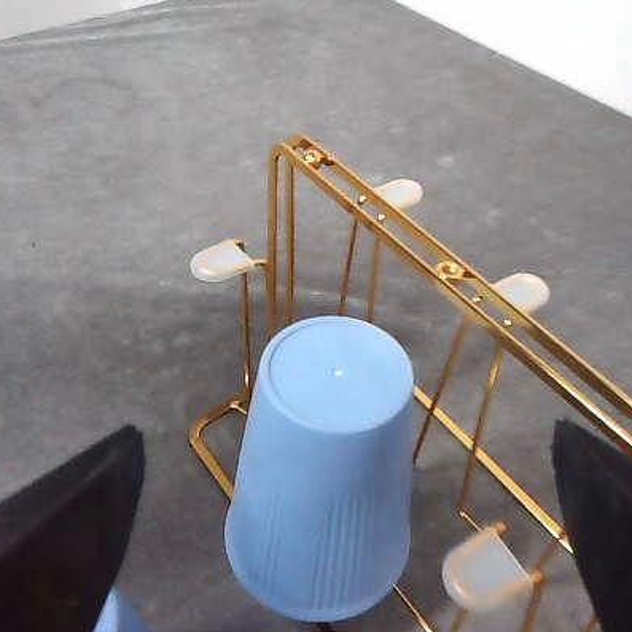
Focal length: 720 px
Need the left-right offset of the blue cup at (320, 508) wrt the fingertips. Roughly is fine. Spell it out. Answer: left one centimetre
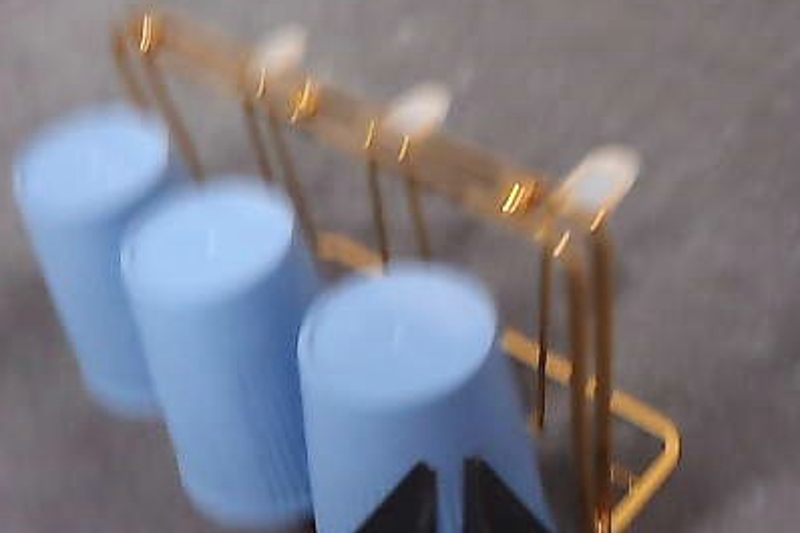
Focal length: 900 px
Need the left-right offset of the blue cup at (405, 373) wrt the fingertips. Roughly is fine. Spell it out. Answer: left one centimetre
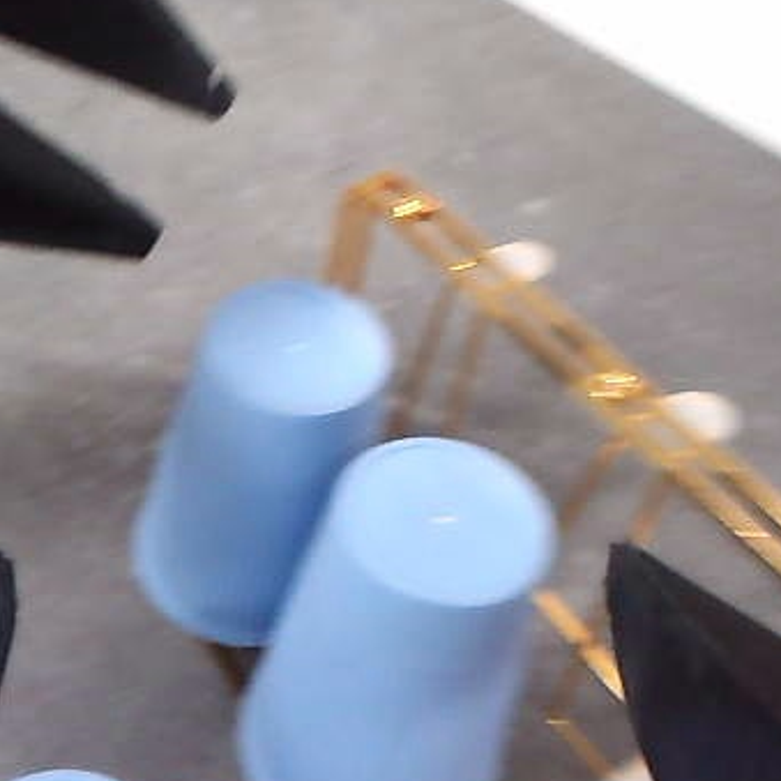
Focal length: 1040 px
Need the left-right offset of the blue cup at (388, 683) wrt the fingertips. Roughly is fine. Spell it out. Answer: right two centimetres
